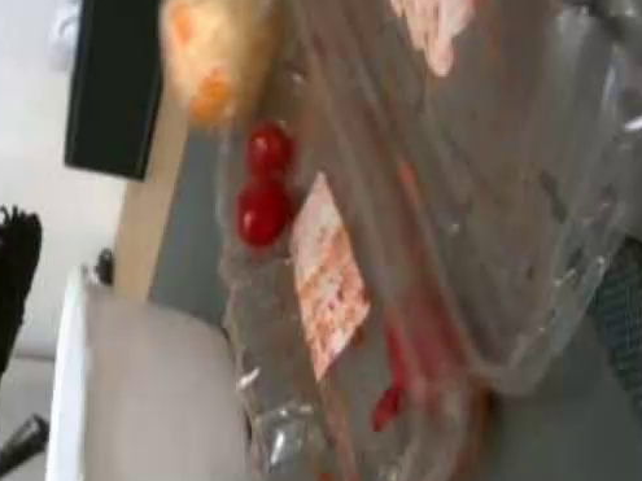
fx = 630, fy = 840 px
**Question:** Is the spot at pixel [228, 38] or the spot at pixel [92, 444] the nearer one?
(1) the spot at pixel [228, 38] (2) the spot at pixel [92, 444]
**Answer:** 2

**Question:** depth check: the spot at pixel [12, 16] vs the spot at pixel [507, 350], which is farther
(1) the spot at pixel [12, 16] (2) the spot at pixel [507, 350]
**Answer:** 1

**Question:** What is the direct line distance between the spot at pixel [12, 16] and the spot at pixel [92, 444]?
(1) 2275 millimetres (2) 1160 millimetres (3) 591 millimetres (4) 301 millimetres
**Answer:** 3

